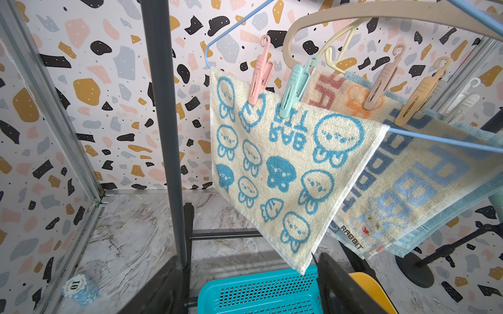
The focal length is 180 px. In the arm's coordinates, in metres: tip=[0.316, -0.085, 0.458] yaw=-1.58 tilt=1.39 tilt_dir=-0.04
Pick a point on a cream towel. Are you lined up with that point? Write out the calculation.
Cream towel: at (271, 176)
Where the gripper would land if lowered vertically: below the image
Error right in the image ≈ 0.055 m
Error up in the image ≈ 0.173 m
Image right, in the arm's axes = (cos(yaw), sin(yaw)) = (cos(-1.58), sin(-1.58)) = (-0.009, -1.000)
Image up, in the arm's axes = (-sin(yaw), cos(yaw)) = (1.000, -0.009)
Move = error right × image right + error up × image up = 0.055 × (-0.009, -1.000) + 0.173 × (1.000, -0.009) = (0.173, -0.057) m
Target = tip + move = (0.316, -0.085) + (0.173, -0.057) = (0.489, -0.142) m
Distance to move = √(0.173² + (-0.057)²) = 0.182 m
Lined up (within 0.02 m)? 0.182 ≥ 0.02, so no
